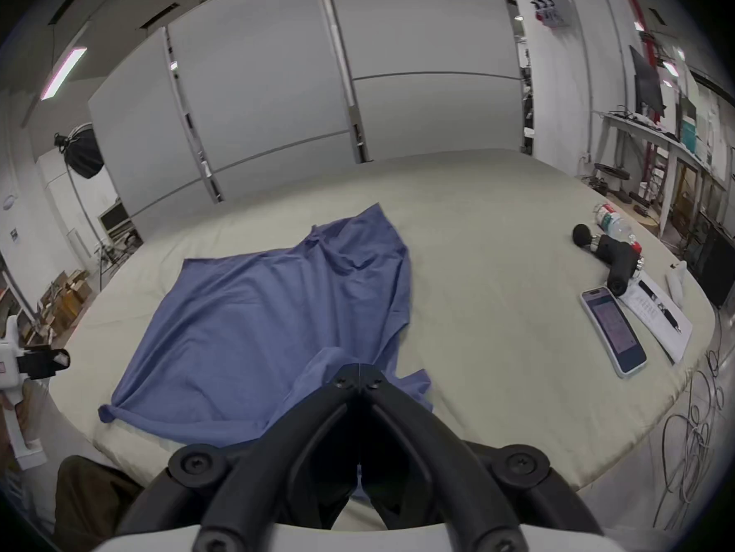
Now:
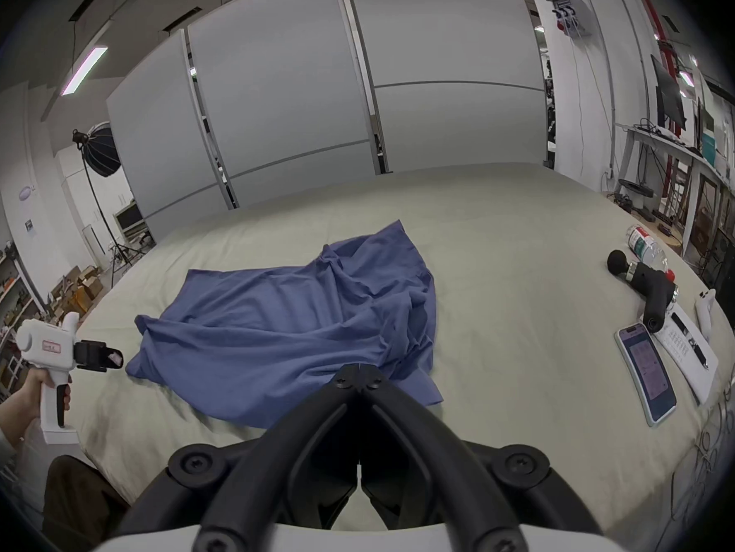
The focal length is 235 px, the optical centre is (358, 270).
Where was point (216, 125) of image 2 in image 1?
[199, 120]
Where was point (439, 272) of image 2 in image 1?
[414, 246]
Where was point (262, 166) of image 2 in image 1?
[245, 159]
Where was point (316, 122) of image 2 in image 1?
[297, 115]
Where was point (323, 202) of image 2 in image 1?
[307, 191]
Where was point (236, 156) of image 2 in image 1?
[219, 150]
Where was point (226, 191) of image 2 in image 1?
[211, 185]
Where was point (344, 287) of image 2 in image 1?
[332, 261]
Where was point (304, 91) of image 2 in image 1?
[285, 85]
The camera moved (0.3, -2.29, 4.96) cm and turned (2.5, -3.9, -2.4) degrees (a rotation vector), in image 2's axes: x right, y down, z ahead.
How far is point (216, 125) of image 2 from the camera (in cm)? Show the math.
Same point in image 1: (199, 120)
Lens distortion: too large to triangulate
Estimated depth ≈ 112.5 cm
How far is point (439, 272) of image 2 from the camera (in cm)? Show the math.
Same point in image 1: (414, 246)
Lens distortion: small
Without the rotation = (414, 246) rotated by (-2.5, 3.9, 2.4) degrees = (432, 259)
Parallax in y = 259 - 272 = -13 px
Pixels from centre = 259 - 270 = -11 px
Depth = (focal length × move down - pixels from centre × move ahead) / parallax = (235 × (-2.29) - (-11) × 4.96) / (-13) = (-538.15 - (-54.56)) / (-13) = -483.59 / (-13) = 37.2 cm
